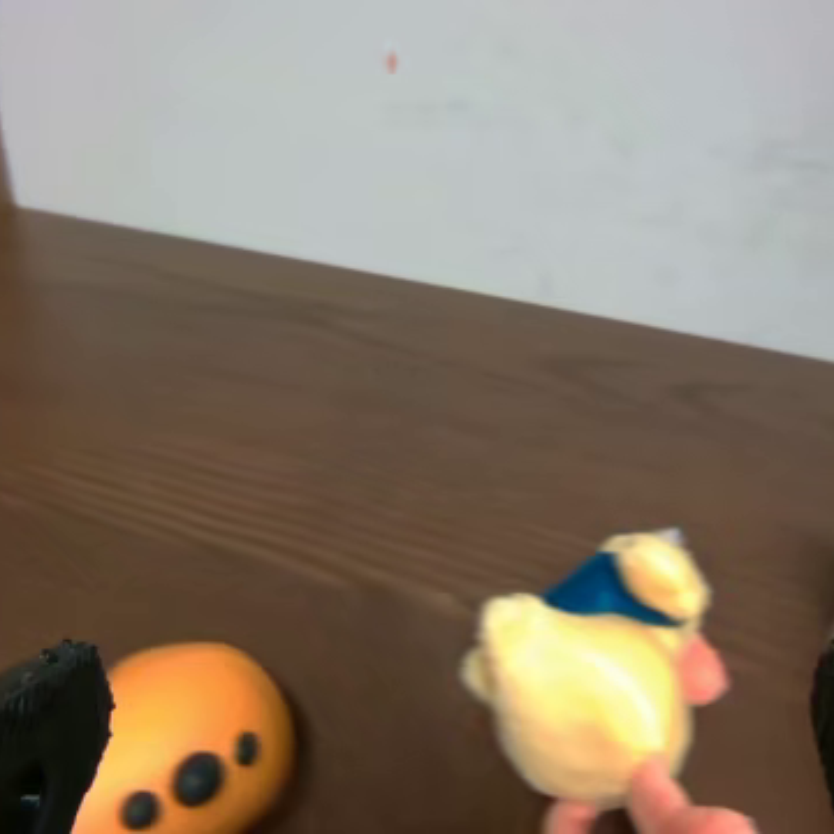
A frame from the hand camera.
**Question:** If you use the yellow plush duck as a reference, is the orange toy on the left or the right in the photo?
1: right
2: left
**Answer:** 2: left

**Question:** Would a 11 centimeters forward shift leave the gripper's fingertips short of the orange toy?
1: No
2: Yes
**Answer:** 1: No

